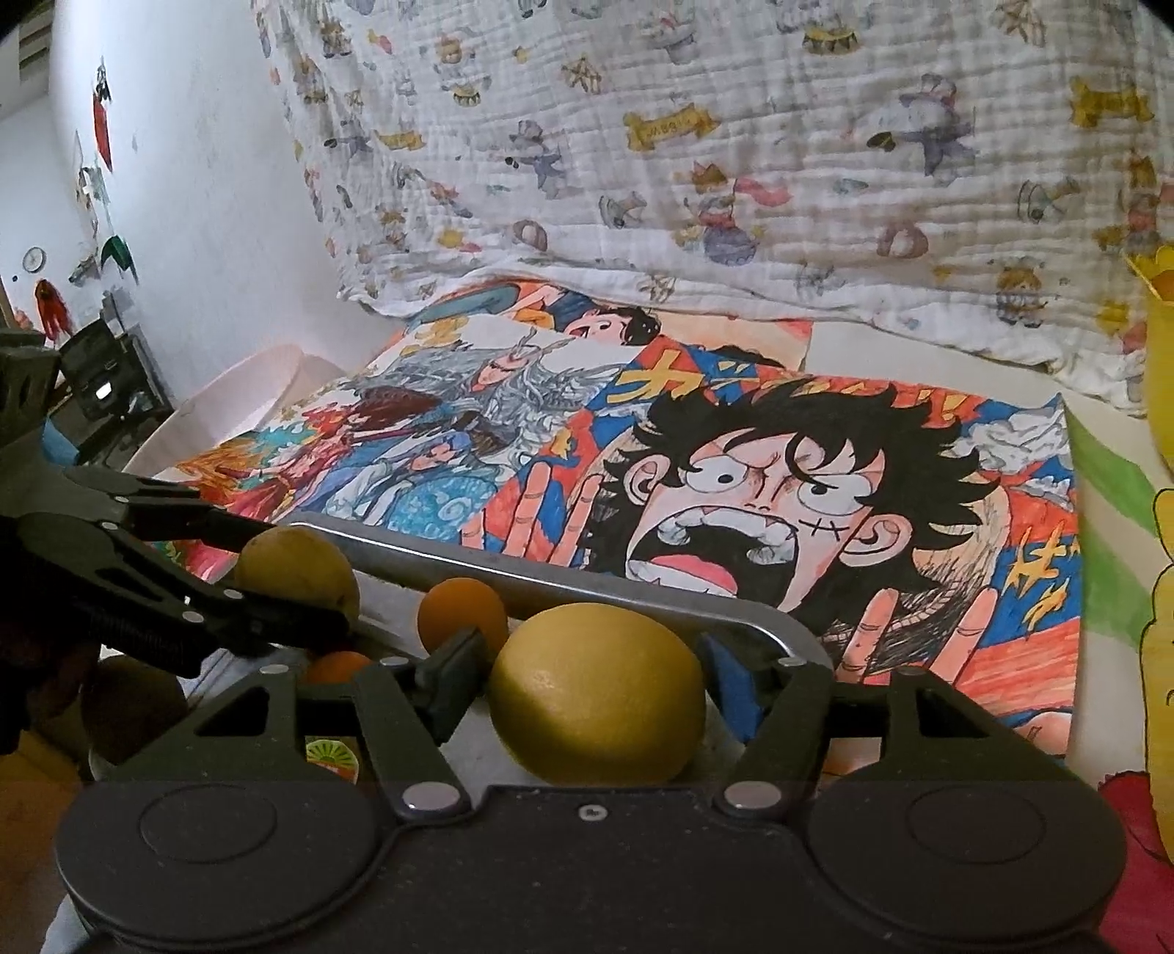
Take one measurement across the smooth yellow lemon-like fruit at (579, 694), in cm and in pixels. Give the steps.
Real span: about 5.0 cm
Endpoints: (486, 694), (705, 694)
Apparent span = 705 - 486 = 219 px
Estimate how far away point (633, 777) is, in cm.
11.2
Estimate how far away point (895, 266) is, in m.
0.306
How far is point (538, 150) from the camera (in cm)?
39.2
